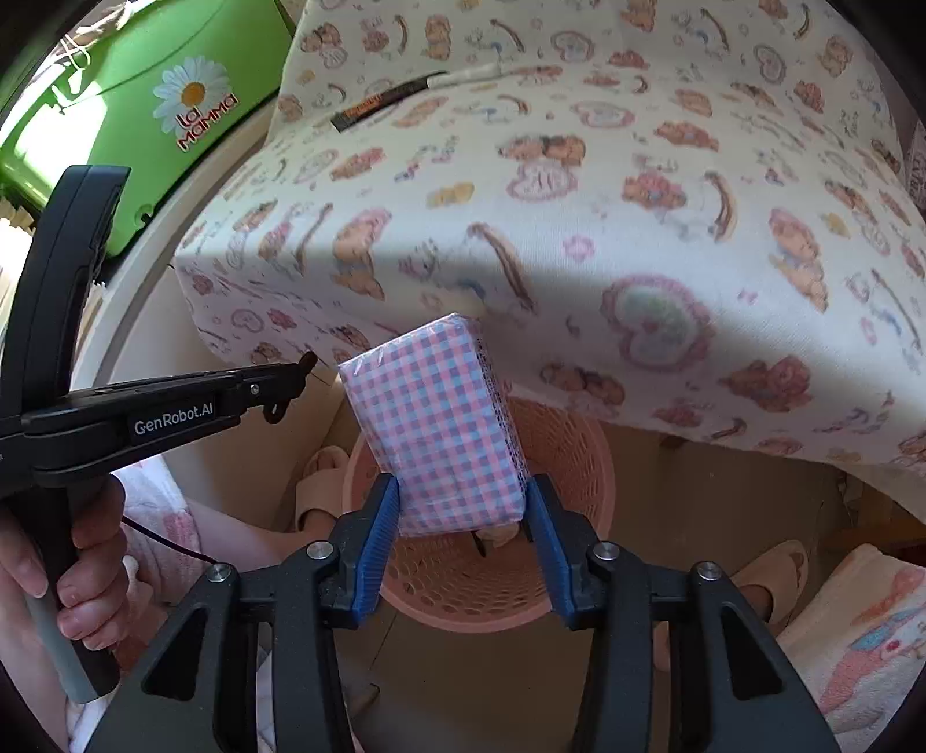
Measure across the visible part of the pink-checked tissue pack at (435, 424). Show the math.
True size ≈ 7.0 cm
Edge pixels: (404, 335), (471, 529)
Size in pixels = √((471 − 404)² + (529 − 335)²) = 205 px
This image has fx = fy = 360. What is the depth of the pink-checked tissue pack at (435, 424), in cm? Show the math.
Distance from the camera = focal length × true size / size in pixels = 360 × 7.0 / 205 = 12.3 cm
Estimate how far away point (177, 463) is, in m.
0.33
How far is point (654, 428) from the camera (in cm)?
15.0
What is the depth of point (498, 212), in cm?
10.9
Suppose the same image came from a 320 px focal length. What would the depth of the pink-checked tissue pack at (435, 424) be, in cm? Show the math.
Distance from the camera = focal length × true size / size in pixels = 320 × 7.0 / 205 = 10.9 cm
